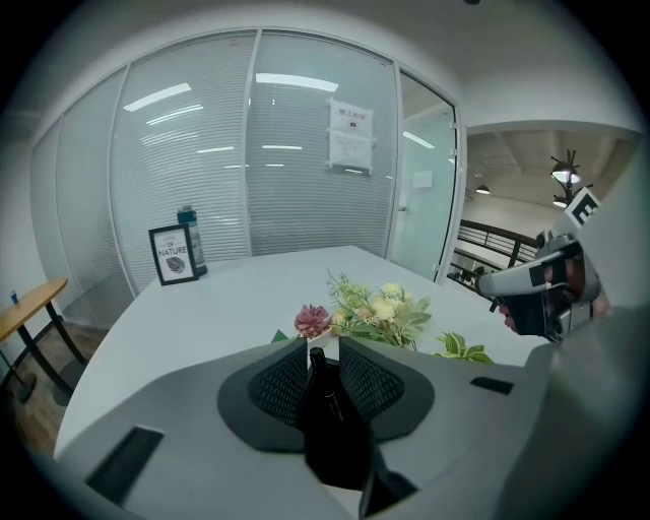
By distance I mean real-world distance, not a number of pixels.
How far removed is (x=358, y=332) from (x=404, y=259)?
198.0 centimetres

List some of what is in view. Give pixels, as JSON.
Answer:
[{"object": "black marker", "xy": [330, 417]}]

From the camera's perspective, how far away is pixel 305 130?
2.546 ft

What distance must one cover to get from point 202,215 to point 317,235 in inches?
29.56

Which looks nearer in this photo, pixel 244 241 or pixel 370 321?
pixel 370 321

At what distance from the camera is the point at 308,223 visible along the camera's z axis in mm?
999

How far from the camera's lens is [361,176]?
0.979 meters

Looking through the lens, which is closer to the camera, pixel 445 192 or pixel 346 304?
pixel 346 304

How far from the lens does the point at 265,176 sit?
81.8 cm

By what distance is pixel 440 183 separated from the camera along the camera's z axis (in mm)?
1377

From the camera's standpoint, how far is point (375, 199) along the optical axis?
1071 mm

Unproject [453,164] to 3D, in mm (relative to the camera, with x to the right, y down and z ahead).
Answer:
(1424, -1088, 1224)

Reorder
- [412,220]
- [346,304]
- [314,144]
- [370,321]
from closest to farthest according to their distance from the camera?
[370,321] < [346,304] < [314,144] < [412,220]

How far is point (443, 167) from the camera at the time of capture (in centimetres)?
129.8

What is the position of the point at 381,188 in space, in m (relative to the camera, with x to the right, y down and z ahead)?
(0.427, -0.557, 1.052)

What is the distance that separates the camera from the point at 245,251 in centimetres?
92.8

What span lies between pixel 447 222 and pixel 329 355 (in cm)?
192.5

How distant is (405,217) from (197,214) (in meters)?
2.138
